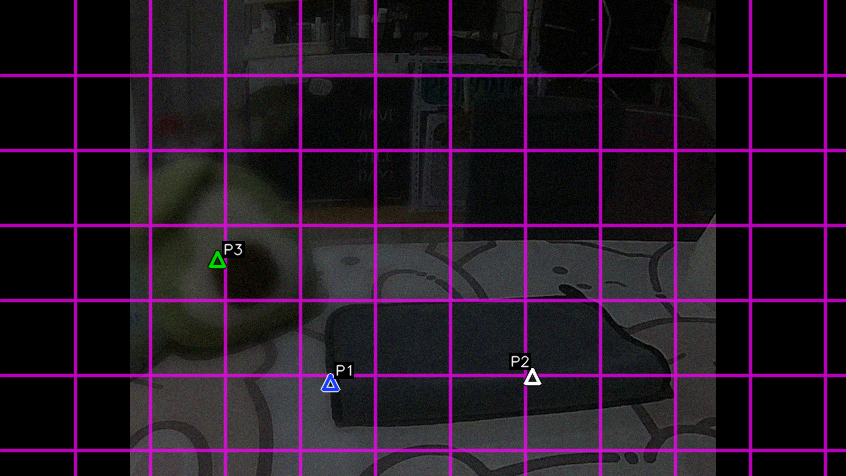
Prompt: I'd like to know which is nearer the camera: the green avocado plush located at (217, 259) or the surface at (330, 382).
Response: surface at (330, 382)

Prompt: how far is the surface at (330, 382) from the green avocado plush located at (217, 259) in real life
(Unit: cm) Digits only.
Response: 16.5

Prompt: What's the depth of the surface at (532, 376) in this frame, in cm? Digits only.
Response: 48.6

